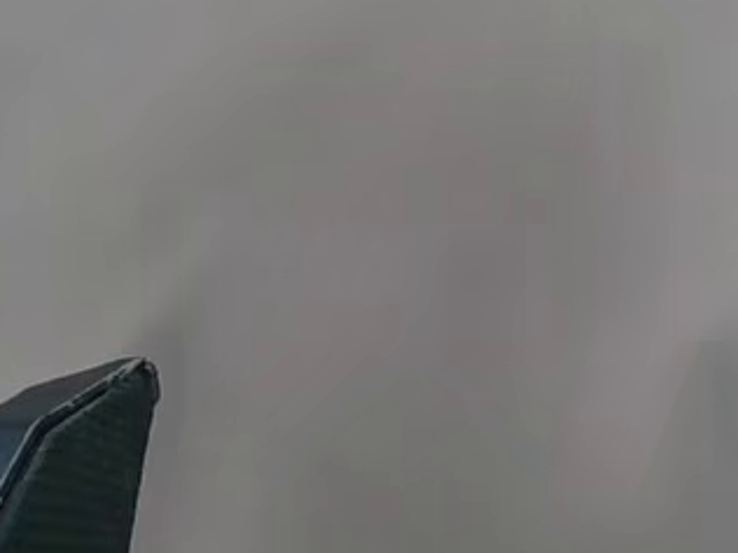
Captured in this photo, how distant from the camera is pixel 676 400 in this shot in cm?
12.9

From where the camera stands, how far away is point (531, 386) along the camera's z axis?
131 mm

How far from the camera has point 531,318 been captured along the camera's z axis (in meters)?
0.136

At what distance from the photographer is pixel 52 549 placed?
0.073 metres

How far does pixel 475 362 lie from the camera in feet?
0.434

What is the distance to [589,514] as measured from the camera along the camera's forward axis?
0.121 m

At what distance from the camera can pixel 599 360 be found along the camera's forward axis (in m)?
0.132

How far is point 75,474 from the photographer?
7.9 cm

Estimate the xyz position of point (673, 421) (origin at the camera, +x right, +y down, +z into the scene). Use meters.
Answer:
(0.043, 0.020, 0.127)

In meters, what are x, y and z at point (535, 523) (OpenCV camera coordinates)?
(0.022, 0.033, 0.120)

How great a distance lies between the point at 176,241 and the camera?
0.455 ft
